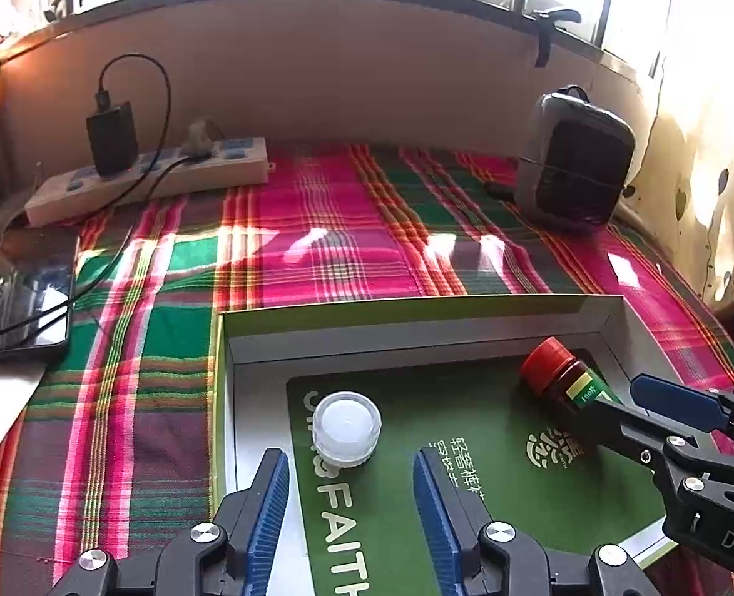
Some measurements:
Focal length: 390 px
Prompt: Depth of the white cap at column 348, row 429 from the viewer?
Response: approx. 14.3cm

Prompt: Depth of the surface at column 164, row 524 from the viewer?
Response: approx. 11.8cm

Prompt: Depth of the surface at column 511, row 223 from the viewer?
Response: approx. 34.8cm

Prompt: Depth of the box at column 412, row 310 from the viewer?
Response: approx. 18.5cm

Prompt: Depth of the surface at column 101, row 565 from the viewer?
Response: approx. 5.1cm

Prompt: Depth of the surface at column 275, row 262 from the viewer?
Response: approx. 24.7cm

